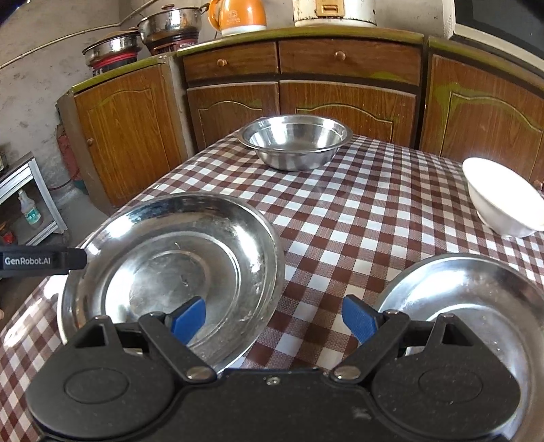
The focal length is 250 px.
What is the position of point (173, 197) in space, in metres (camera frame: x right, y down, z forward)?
(-0.110, -0.044, 0.261)

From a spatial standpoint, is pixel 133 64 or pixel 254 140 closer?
pixel 254 140

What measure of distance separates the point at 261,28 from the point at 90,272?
88.7 cm

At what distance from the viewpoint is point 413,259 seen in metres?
0.21

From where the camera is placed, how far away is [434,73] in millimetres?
387

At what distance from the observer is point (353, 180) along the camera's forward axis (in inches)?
12.79

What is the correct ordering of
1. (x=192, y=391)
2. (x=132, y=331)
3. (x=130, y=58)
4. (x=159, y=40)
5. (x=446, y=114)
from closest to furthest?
(x=192, y=391)
(x=132, y=331)
(x=446, y=114)
(x=159, y=40)
(x=130, y=58)

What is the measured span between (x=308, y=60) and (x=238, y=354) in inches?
26.22

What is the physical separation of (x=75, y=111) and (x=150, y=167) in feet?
1.40

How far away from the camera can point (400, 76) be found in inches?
17.60

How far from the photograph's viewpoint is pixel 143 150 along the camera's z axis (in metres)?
0.85

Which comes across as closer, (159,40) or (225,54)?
(225,54)

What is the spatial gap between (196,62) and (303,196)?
2.348 ft

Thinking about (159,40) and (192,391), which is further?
(159,40)

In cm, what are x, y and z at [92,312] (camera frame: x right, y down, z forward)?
(-16.7, 7.0, 18.2)

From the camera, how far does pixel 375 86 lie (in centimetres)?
49.8

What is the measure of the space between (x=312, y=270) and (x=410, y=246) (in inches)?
4.17

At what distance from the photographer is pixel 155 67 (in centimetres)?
66.5

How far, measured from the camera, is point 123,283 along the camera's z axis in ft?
0.70

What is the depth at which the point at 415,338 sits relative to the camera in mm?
78

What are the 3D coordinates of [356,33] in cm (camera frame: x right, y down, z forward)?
(19.5, -47.8, 42.3)

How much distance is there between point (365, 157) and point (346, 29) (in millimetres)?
368

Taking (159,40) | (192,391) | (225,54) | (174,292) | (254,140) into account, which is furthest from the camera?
(159,40)
